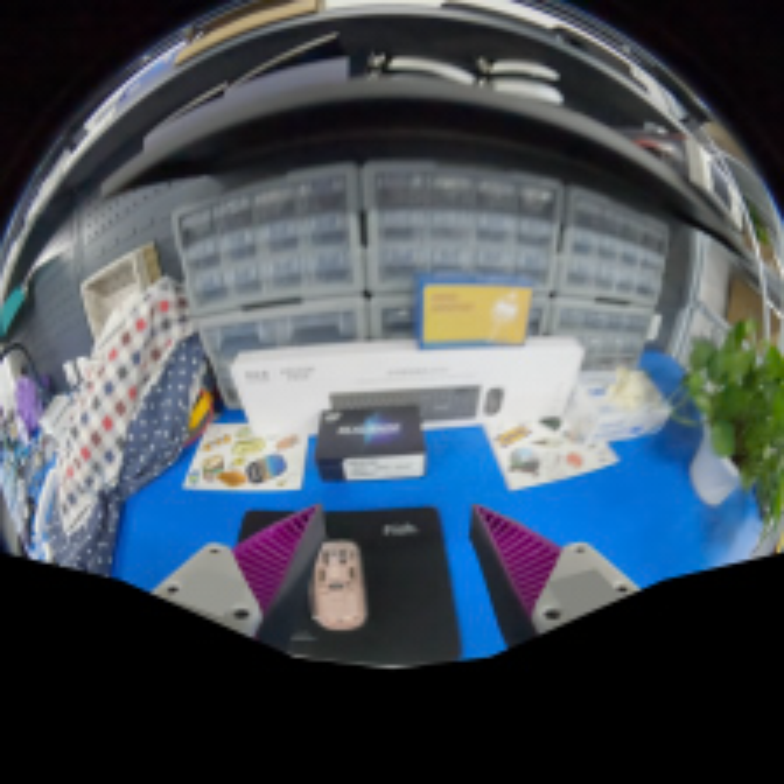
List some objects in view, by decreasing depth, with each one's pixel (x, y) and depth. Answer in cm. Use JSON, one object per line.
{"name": "clear plastic drawer cabinet", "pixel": [610, 334], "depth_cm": 47.3}
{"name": "sticker sheet", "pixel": [229, 456], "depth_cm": 44.4}
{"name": "clear plastic drawer cabinet", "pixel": [341, 320], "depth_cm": 43.7}
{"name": "clear plastic drawer cabinet", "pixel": [393, 316], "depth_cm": 43.7}
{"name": "white keyboard box", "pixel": [278, 390], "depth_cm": 43.0}
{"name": "sticker sheet", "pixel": [544, 453], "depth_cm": 42.7}
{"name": "black box", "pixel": [386, 442], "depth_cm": 39.6}
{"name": "clear plastic drawer cabinet", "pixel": [610, 250], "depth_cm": 37.3}
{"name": "yellow and blue box", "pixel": [453, 309], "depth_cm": 36.8}
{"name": "clear plastic drawer cabinet", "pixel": [299, 236], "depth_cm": 36.2}
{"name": "clear plastic drawer cabinet", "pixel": [418, 215], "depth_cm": 35.2}
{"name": "black mouse pad", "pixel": [407, 586], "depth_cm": 28.4}
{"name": "pink computer mouse", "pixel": [337, 596], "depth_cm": 26.0}

